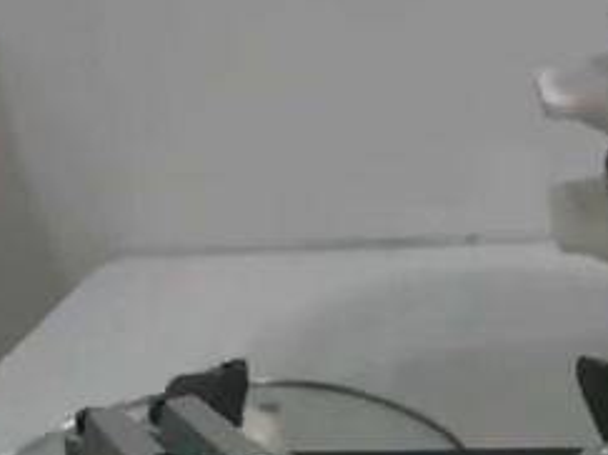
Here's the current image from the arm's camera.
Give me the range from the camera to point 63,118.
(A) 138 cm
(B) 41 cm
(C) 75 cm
C
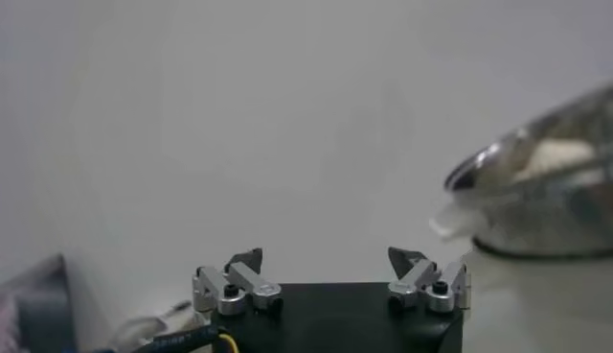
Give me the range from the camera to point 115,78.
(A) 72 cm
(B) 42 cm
A
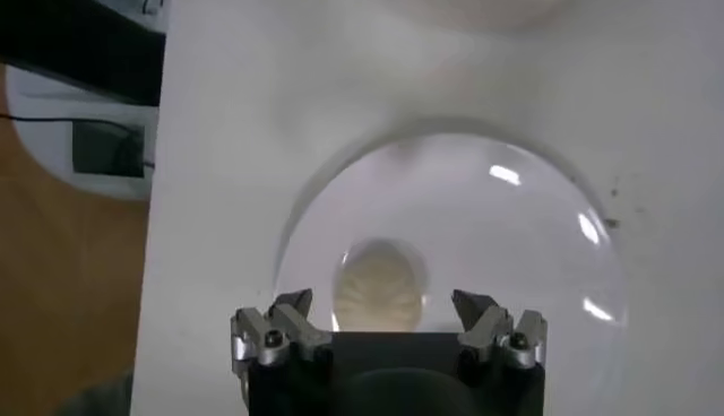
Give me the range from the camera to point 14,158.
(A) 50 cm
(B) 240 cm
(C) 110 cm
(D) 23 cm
C
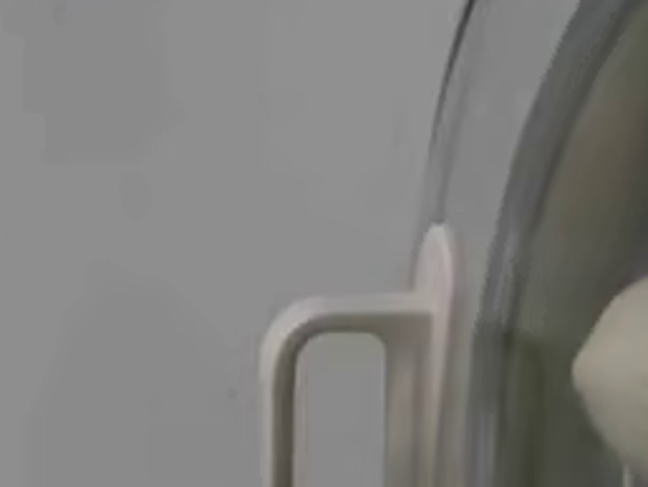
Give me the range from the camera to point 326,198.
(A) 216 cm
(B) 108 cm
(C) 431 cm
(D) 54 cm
D
